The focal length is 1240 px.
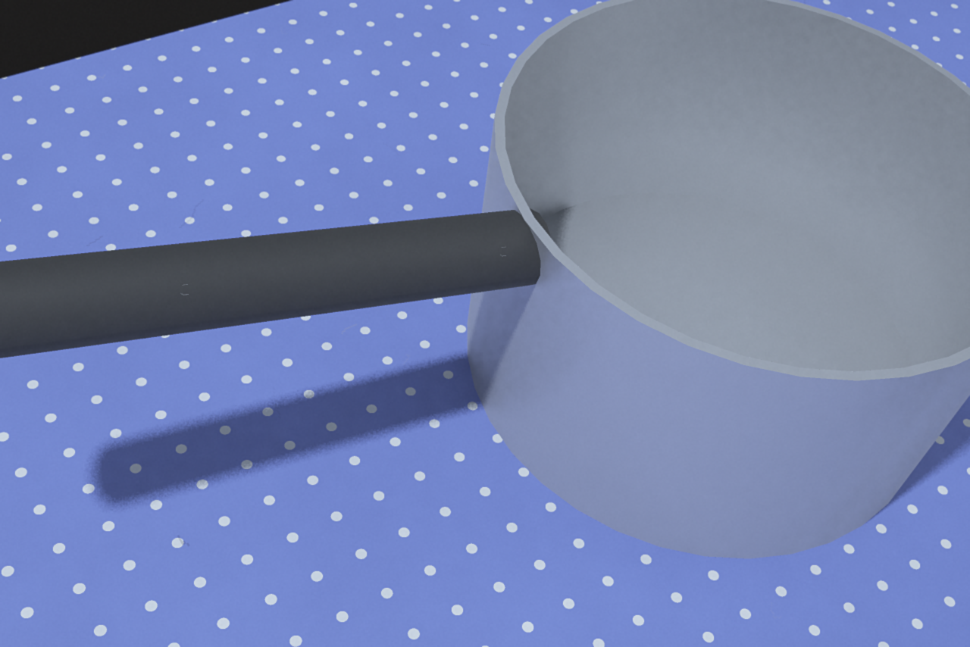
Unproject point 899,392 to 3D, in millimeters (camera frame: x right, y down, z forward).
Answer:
(109, 18, 325)

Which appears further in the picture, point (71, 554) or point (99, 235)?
point (99, 235)

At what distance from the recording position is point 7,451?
0.382 meters

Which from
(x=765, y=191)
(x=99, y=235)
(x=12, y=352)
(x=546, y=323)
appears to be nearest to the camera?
(x=12, y=352)

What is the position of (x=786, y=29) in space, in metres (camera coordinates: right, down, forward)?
(0.105, -0.103, 0.431)

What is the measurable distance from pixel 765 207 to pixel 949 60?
165 millimetres

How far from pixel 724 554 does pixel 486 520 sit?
0.247 ft

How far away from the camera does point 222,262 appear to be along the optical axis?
0.295 metres

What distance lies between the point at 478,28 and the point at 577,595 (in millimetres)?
281

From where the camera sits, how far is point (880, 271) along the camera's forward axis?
18.15 inches

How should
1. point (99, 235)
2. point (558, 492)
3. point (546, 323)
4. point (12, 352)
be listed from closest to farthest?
point (12, 352), point (546, 323), point (558, 492), point (99, 235)

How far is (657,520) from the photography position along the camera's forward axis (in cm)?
37.8

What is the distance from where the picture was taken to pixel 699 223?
0.481 meters

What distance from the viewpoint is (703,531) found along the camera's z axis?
0.377 metres

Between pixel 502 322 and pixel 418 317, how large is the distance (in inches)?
2.64

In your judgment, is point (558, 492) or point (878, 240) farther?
point (878, 240)

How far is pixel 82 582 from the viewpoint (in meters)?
0.356

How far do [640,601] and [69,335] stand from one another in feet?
0.621

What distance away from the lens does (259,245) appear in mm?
302

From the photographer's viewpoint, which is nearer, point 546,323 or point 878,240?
point 546,323

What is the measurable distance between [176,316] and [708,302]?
0.226 meters

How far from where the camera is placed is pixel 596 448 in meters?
0.366

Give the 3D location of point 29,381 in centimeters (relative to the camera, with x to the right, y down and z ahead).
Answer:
(-14.7, 1.9, 39.9)
